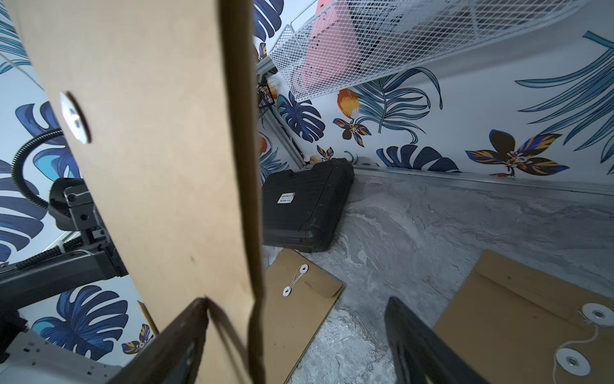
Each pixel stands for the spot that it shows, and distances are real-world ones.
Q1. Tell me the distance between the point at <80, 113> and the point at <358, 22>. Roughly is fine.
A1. 33 centimetres

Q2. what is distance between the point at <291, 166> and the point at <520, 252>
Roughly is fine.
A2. 77 centimetres

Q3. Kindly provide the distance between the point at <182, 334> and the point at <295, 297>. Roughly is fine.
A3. 47 centimetres

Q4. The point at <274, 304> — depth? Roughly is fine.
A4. 53 centimetres

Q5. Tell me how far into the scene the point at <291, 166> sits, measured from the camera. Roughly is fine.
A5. 97 centimetres

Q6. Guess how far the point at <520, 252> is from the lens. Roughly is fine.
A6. 33 centimetres

